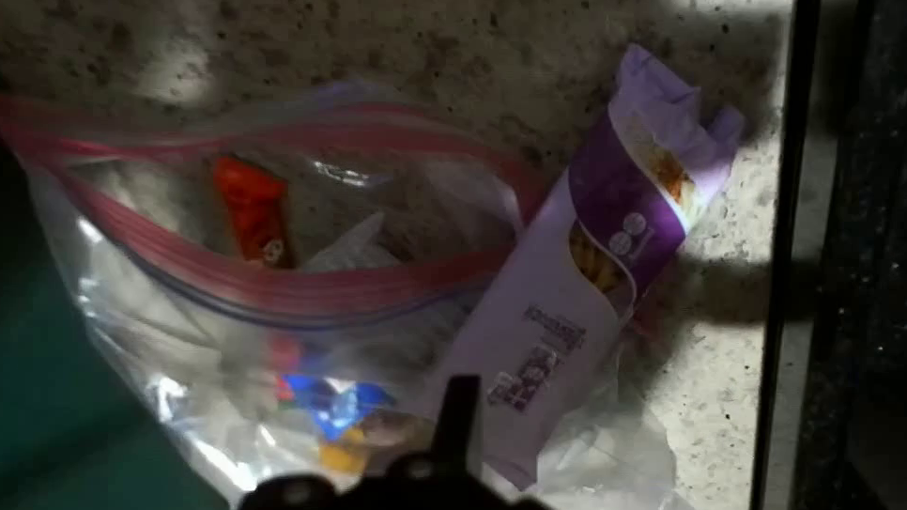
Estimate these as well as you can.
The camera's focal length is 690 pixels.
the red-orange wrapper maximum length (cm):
4.0
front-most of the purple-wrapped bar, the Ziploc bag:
purple-wrapped bar
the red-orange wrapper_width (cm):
2.2
